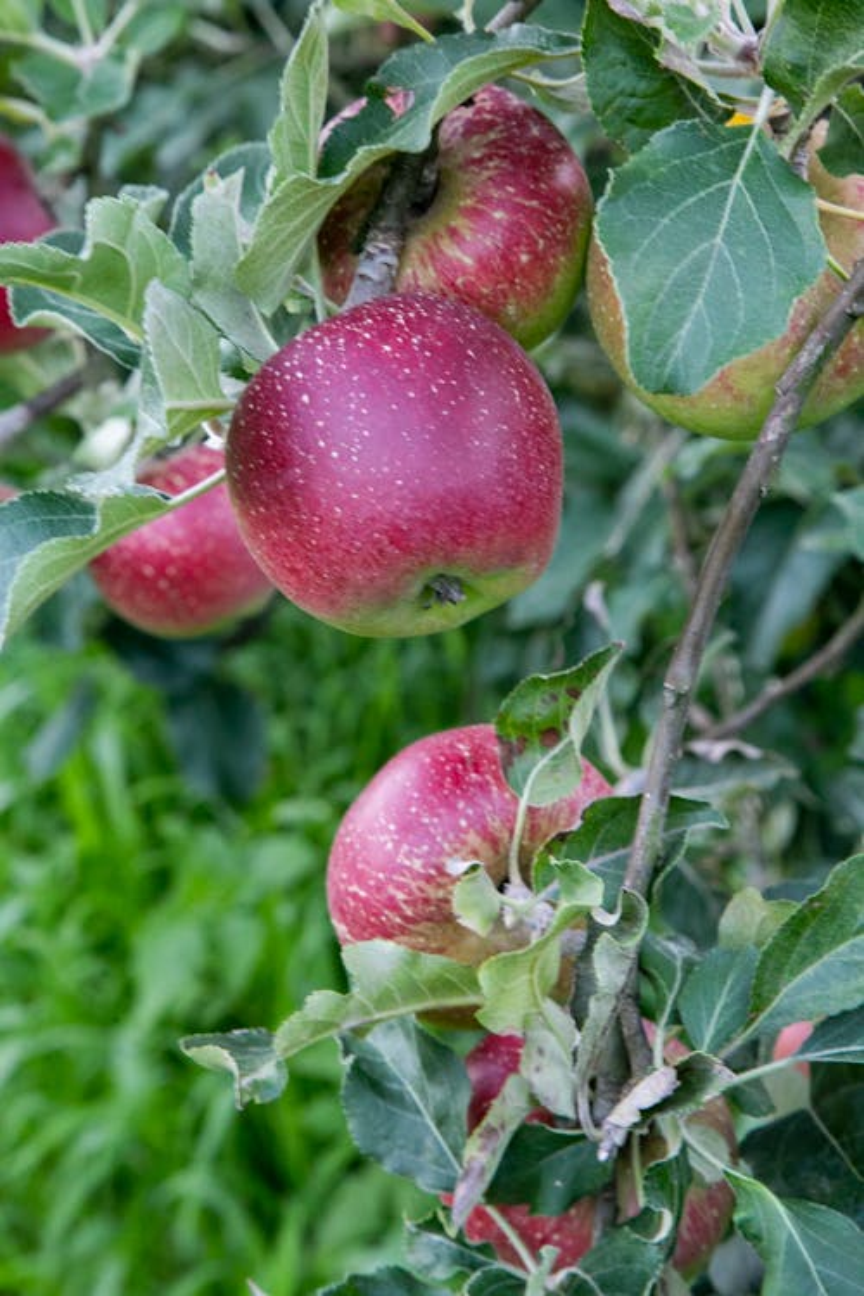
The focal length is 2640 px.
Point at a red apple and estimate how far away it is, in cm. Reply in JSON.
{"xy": [400, 467], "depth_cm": 56.8}
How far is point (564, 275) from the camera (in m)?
0.63
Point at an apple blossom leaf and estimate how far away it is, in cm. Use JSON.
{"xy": [382, 139], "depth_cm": 57.8}
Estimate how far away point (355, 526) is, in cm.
56.8
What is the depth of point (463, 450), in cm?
57.1
